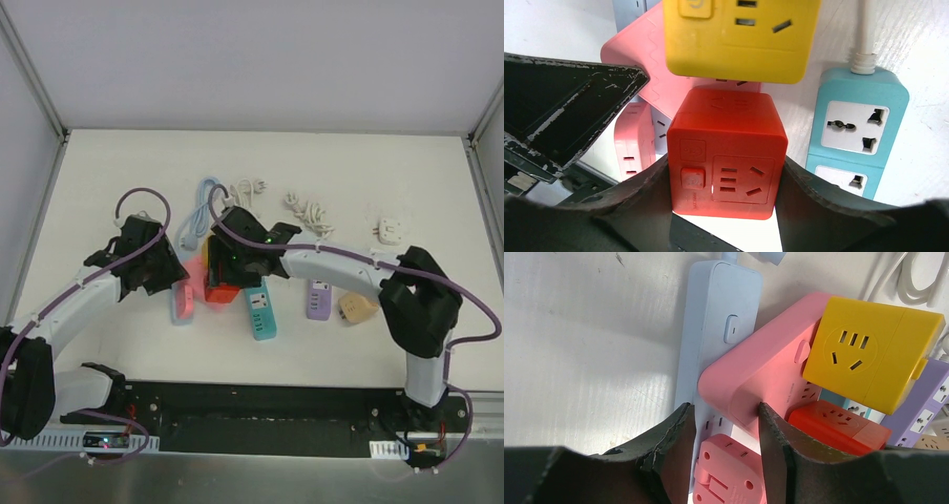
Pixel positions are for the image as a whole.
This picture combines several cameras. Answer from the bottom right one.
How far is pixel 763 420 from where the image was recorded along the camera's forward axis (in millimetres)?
122

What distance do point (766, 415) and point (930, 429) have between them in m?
0.426

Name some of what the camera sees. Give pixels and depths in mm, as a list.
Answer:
- light blue strip (714, 331): 147 mm
- yellow cube (871, 357): 134 mm
- pink strip (761, 373): 140 mm

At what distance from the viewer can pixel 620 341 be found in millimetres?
160

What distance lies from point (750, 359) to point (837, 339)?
5.7cm

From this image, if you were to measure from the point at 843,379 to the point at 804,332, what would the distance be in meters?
0.039

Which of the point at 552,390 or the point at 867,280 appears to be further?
the point at 867,280

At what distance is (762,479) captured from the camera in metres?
0.138

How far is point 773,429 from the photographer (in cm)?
9.8

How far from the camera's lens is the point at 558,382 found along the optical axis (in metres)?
0.156

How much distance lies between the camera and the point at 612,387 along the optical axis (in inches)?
6.65

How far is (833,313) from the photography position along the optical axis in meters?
0.149

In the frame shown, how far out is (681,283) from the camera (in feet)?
0.523

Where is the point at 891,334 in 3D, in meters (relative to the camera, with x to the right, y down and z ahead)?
(0.091, -0.020, 0.127)

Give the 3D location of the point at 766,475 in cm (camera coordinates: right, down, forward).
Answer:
(2.0, 5.2, 11.6)

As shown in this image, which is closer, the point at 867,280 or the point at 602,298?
the point at 602,298

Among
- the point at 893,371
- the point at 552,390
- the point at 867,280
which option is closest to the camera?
the point at 893,371

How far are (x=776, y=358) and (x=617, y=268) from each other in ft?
0.369
